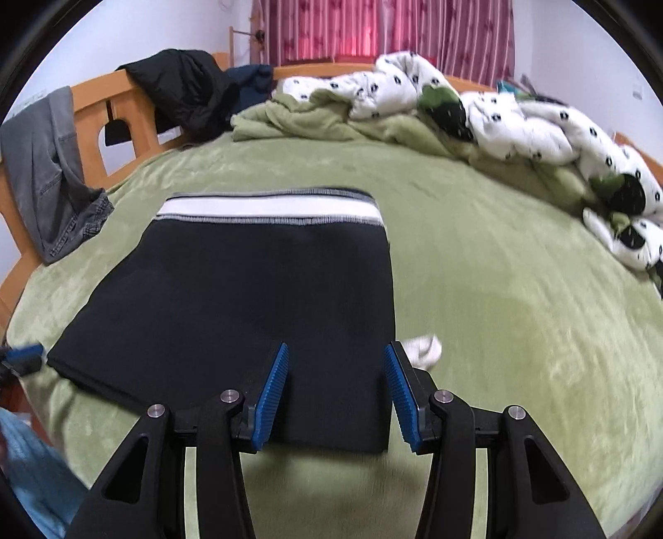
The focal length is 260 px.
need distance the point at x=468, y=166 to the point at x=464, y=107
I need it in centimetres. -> 17.8cm
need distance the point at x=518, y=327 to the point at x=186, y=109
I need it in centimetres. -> 103.2cm
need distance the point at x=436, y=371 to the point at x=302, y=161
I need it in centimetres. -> 50.9cm
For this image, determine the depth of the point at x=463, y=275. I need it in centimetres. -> 27.8cm
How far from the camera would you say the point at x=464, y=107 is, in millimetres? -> 513mm
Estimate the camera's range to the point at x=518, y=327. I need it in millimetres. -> 222mm
